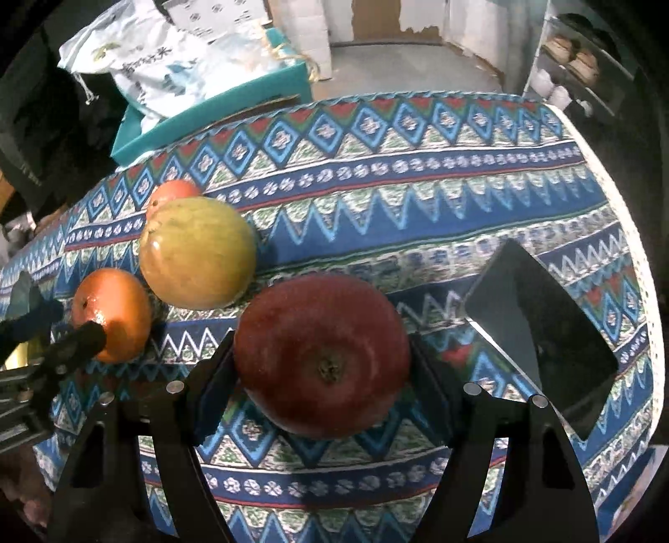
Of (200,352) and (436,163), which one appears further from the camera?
(436,163)

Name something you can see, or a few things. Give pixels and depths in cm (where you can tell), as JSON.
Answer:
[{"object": "black phone", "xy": [544, 334]}, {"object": "red apple", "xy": [322, 355], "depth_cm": 8.4}]

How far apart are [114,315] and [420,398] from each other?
0.165 meters

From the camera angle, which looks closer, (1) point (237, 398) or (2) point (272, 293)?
(2) point (272, 293)

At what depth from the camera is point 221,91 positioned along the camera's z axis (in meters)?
0.310

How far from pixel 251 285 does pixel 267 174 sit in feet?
0.281

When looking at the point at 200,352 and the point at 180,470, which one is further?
the point at 200,352

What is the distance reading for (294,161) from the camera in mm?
185

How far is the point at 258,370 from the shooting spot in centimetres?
8.6

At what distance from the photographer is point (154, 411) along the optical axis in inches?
2.27

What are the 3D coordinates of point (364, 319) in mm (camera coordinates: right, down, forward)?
(14, 17, 88)

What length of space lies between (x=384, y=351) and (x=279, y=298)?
43mm

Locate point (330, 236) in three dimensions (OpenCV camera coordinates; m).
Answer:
(0.005, -0.022, 0.171)

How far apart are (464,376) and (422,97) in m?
0.227

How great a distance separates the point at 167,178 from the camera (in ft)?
0.641

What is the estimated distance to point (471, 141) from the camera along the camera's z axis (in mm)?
175

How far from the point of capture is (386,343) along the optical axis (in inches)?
3.45

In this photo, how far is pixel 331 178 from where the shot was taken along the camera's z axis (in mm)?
180
